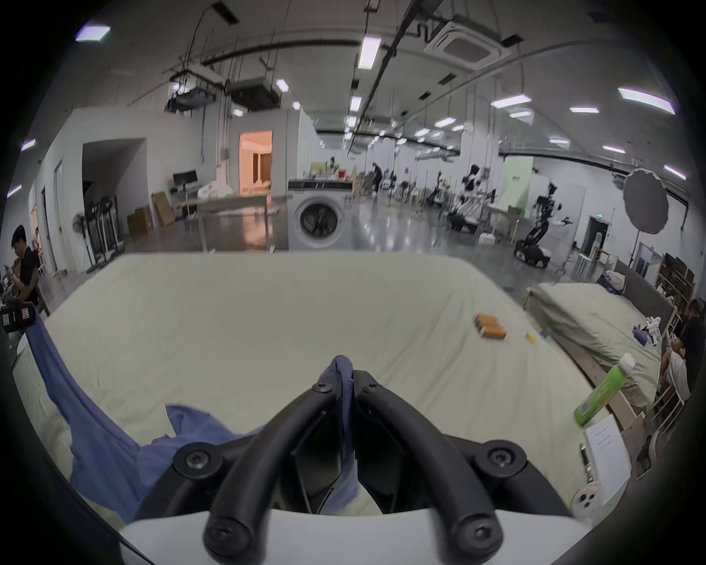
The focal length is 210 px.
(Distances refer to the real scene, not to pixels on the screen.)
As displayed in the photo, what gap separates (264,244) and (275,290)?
7.457ft

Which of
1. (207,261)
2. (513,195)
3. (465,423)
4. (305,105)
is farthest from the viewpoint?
(305,105)

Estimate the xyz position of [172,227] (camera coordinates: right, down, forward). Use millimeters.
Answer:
(-4195, -1296, 3547)

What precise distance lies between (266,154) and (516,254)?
7.31 meters

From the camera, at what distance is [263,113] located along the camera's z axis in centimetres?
459.1

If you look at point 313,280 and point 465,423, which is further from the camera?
point 313,280

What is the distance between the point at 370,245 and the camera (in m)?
2.77

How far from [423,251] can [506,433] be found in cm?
267.7

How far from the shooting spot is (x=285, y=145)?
5.22 meters

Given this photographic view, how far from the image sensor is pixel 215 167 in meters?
4.62

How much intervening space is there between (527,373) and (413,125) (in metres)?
8.62

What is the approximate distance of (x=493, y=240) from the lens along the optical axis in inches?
135.33

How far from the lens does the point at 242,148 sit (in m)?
5.35

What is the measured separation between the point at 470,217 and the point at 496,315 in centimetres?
461.1

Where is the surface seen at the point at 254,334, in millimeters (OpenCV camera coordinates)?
(-218, 112, 418)

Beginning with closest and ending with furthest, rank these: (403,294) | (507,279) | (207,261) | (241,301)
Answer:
(241,301) → (403,294) → (207,261) → (507,279)

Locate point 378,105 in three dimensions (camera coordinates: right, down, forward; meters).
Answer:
(0.945, -6.581, 5.868)

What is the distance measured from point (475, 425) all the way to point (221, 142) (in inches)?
290.20

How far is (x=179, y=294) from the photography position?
51.2cm

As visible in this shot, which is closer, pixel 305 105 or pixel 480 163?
pixel 480 163

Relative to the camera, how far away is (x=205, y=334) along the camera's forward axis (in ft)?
1.29

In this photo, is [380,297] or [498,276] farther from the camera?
[498,276]

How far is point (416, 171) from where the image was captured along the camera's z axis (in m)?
6.64
